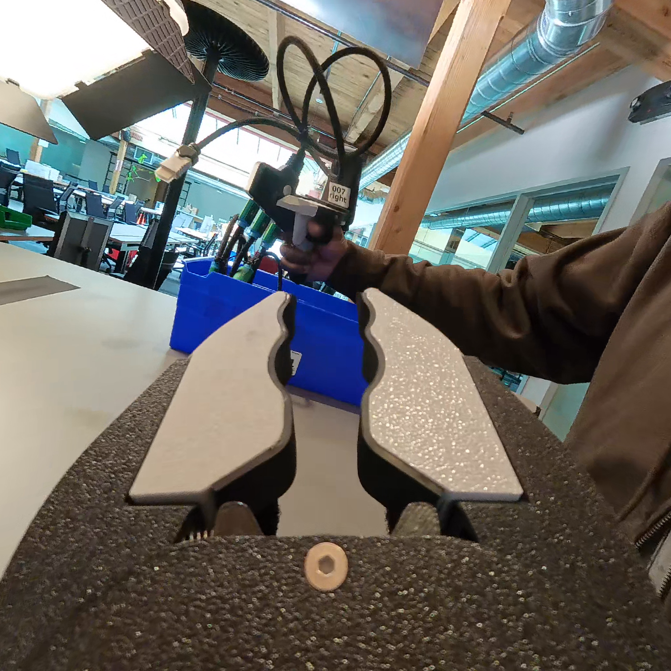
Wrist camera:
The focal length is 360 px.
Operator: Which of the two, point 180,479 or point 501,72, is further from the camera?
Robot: Point 501,72.
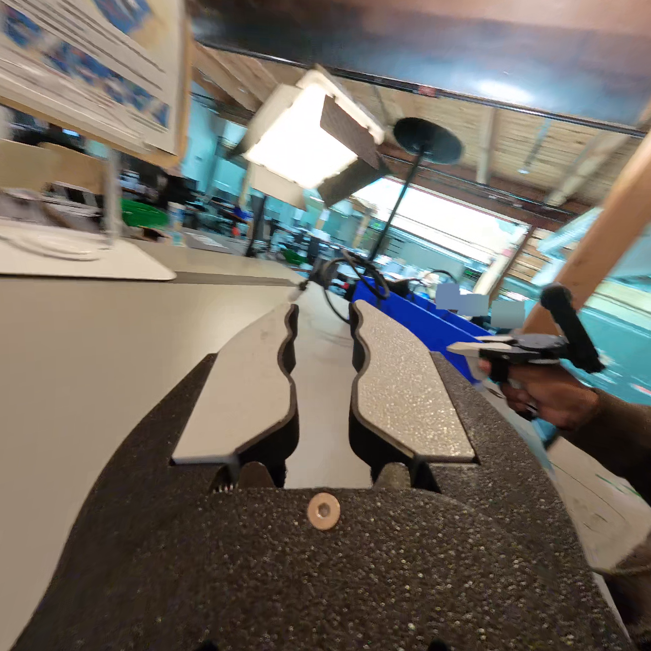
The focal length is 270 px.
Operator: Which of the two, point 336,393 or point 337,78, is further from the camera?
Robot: Point 337,78.
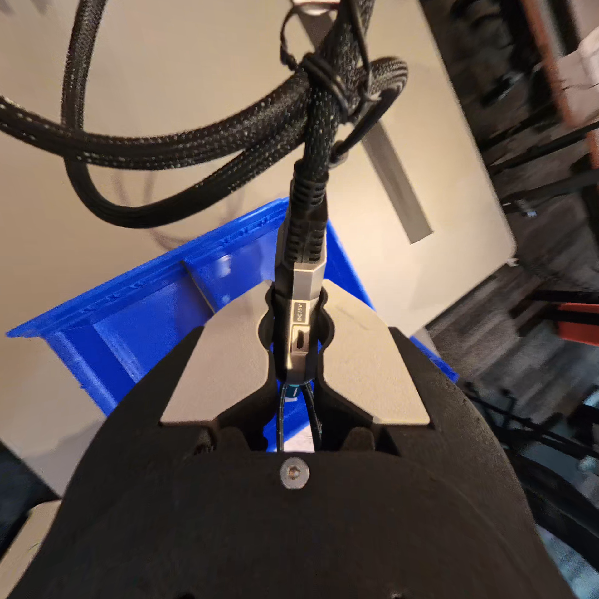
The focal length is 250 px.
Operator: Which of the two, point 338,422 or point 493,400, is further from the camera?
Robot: Point 493,400.
